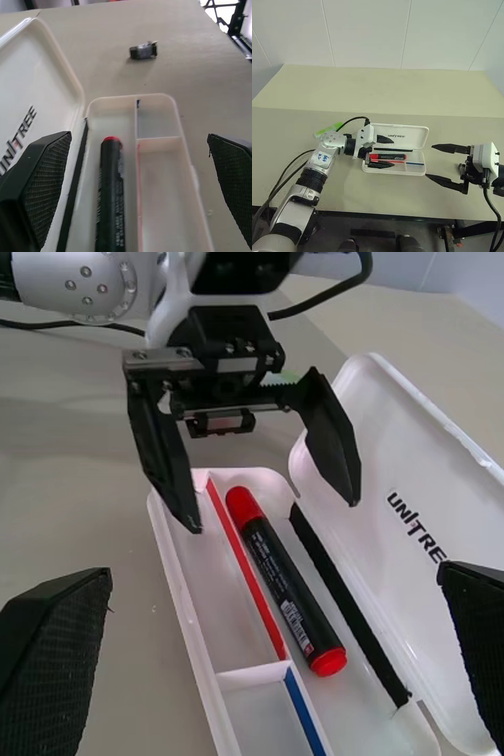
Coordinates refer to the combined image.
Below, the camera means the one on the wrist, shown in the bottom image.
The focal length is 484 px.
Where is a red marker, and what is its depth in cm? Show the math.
Pixel: (282, 576)
Endpoints: (269, 589), (299, 573)
Size in pixels = sqrt((299 - 269)^2 + (589 - 573)^2) = 34 px
Actual size: about 1.7 cm
Depth = focal length * actual size / size in pixels = 484 * 1.7 / 34 = 24.2 cm
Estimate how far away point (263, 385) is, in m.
0.249
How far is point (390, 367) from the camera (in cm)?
25.1
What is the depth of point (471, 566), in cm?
9.6
